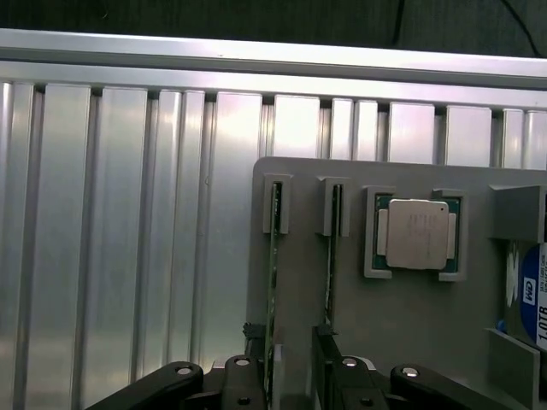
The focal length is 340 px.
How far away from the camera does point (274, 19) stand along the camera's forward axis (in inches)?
42.54

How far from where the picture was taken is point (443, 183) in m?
0.223

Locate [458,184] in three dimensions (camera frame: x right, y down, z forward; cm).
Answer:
(12.4, -1.6, 22.4)

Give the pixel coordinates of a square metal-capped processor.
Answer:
[414, 231]

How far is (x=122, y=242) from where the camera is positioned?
22.6 centimetres

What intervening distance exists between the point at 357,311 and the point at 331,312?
26mm

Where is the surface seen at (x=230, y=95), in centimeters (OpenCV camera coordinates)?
(-2.9, -7.8, 23.0)

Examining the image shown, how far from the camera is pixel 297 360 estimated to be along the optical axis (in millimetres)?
218

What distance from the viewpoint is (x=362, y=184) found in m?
0.222

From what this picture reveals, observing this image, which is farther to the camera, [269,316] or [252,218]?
[252,218]

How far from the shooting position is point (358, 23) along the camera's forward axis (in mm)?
1091

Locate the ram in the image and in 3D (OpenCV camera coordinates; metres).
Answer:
(272, 255), at (0.000, 0.028, 0.199)

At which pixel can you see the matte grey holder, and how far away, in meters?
[299, 255], 0.221 meters

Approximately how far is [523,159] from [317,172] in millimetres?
145

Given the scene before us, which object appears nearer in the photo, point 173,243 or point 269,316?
point 269,316

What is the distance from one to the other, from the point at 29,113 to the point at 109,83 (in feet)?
0.193

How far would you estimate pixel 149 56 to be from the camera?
228 mm

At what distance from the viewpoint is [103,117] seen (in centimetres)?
22.7

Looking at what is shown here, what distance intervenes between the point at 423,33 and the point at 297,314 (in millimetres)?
1192
